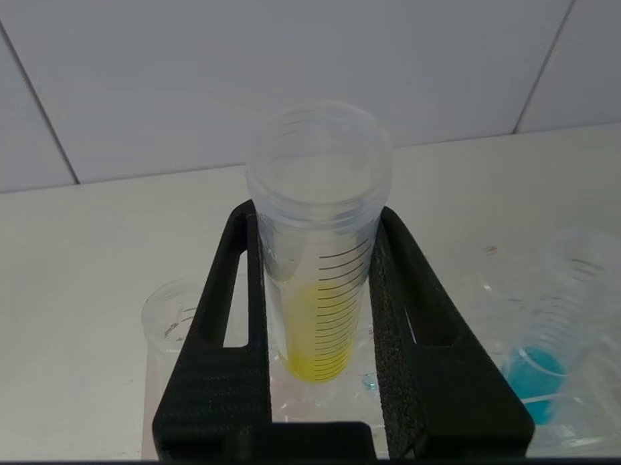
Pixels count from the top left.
How far away does the yellow test tube seen at (x=318, y=284) sit from the point where this was shot (centimeters)?

12.0

distance from camera to the surface at (x=199, y=223) (centimeters)?

34.6

Not the pixel distance, the real one: how far is the surface at (x=474, y=319) from the yellow test tube seen at (x=318, y=284) (centimeters)?

21.0

Tell me the distance between the surface at (x=199, y=223) and the surface at (x=174, y=419). Give it in centimeters.

29.2

Depth to the surface at (x=248, y=387), please. Give it in centimeters.

7.1

please estimate depth for the surface at (x=474, y=319)
Give it in centimeters.

29.5

Is the surface at (x=53, y=284) out past 20 cm from the camera?

Yes

